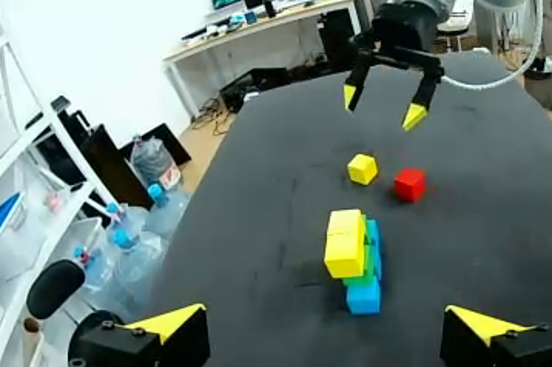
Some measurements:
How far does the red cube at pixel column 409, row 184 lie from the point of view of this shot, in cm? About 41.6 centimeters.
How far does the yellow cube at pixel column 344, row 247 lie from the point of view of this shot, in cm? About 29.4 centimeters.
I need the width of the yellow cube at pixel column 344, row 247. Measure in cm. About 3.7 centimeters.
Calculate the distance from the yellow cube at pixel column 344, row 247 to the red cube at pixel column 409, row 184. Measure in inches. About 6.5 inches.
